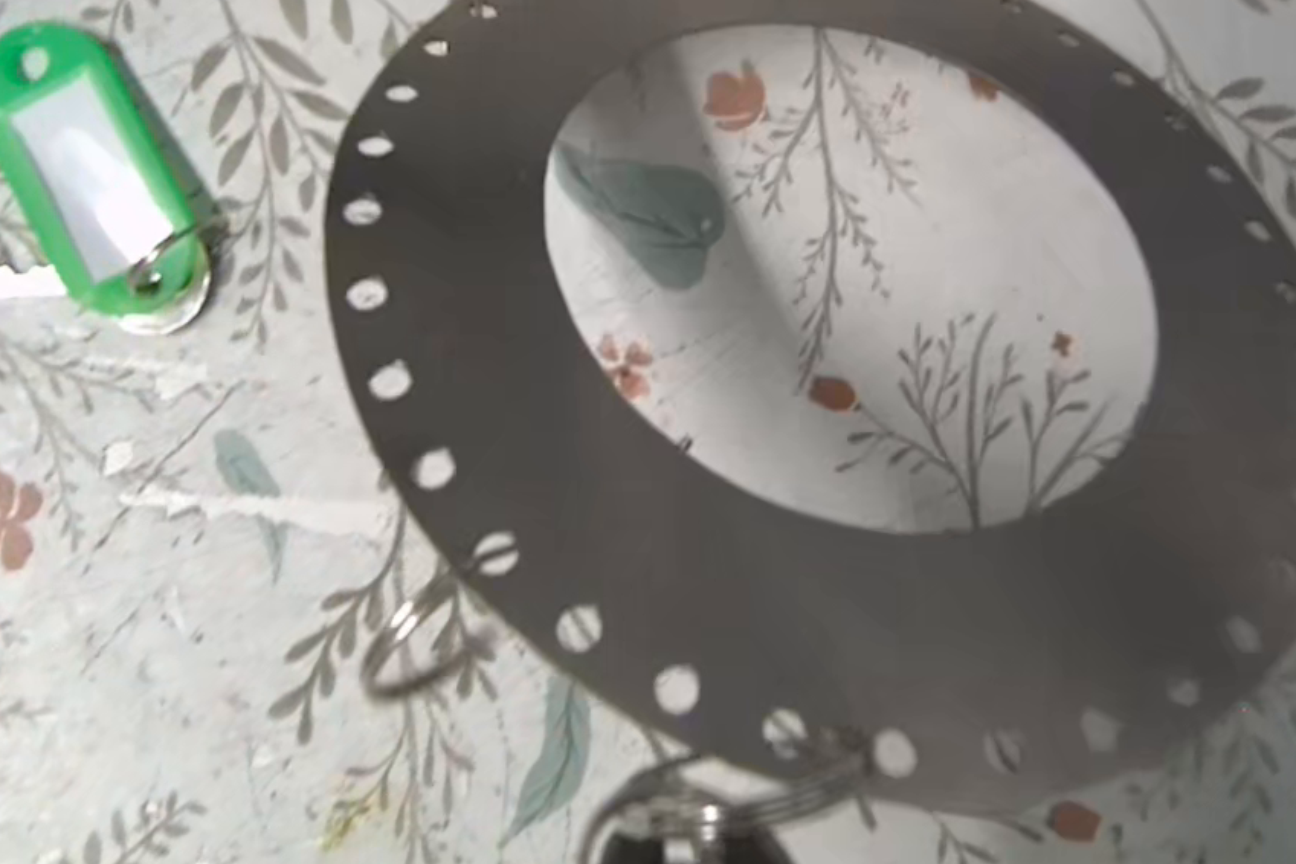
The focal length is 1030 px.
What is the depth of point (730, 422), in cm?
18.1
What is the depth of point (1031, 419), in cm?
18.9
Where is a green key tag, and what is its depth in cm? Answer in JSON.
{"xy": [103, 197], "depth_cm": 16.5}
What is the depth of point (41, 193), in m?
0.16
